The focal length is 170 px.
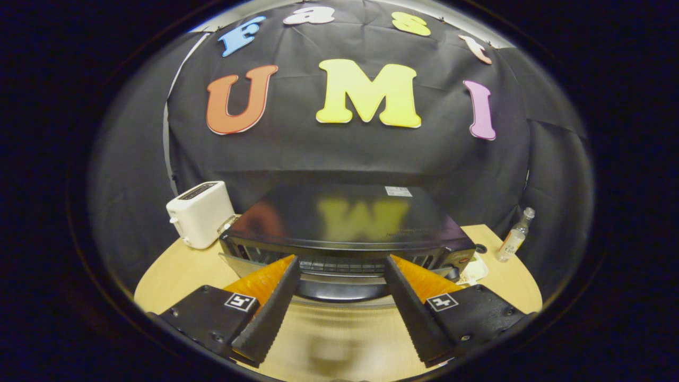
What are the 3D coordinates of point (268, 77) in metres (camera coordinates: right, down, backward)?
(-0.270, -0.471, -0.416)

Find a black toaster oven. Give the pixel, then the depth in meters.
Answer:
[350, 217], 0.232 meters

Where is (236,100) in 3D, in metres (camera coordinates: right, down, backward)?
(-0.392, -0.390, -0.434)

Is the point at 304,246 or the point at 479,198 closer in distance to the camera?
the point at 304,246

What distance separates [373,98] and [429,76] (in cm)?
26.9

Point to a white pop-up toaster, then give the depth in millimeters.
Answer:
(200, 213), 333 millimeters

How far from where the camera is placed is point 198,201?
0.325m

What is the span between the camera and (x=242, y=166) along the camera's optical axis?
1.723 ft

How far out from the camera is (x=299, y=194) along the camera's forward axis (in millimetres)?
310

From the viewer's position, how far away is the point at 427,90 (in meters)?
0.449

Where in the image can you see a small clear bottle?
(514, 236)

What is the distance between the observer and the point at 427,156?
1.740 ft

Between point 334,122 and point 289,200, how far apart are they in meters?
0.350

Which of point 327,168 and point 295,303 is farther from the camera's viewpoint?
point 327,168

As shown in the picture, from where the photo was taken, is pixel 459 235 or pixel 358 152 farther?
pixel 358 152

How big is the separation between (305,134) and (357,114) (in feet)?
0.600

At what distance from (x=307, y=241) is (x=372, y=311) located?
21.6cm

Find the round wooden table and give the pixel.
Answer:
(175, 270)

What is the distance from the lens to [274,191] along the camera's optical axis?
32.7 cm

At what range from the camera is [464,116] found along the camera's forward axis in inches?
18.05

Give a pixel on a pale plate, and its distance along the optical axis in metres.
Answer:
[473,270], 0.284 metres

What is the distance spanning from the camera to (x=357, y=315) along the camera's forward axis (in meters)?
0.227
